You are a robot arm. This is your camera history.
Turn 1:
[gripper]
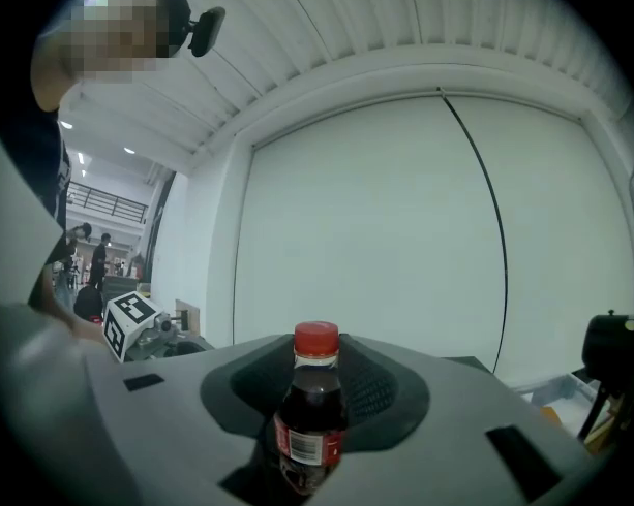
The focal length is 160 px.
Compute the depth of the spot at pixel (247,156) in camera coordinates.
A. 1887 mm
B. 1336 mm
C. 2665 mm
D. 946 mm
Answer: B
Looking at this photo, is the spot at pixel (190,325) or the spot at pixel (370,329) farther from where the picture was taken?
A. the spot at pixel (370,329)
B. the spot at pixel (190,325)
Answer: B
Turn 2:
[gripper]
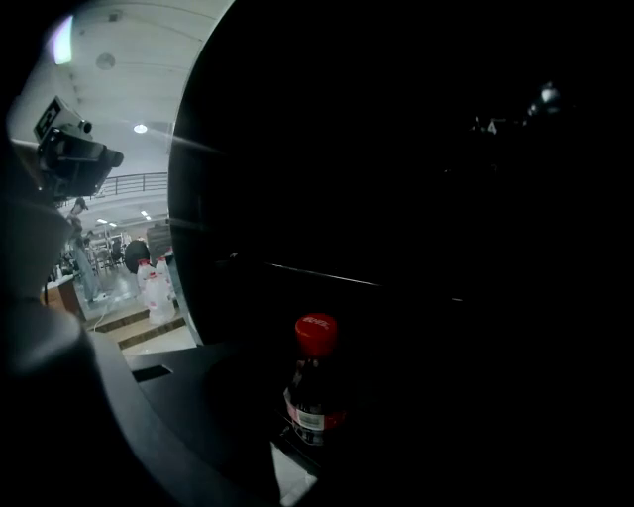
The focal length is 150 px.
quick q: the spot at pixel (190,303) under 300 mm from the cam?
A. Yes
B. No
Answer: A
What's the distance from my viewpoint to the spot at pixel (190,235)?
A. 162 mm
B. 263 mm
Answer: A
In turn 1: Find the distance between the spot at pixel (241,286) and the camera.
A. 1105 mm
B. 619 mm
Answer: A
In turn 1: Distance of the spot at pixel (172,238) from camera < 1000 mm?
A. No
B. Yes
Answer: A
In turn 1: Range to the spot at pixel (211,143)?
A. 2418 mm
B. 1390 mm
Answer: B
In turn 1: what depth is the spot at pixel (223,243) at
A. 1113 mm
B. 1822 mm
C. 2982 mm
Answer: A
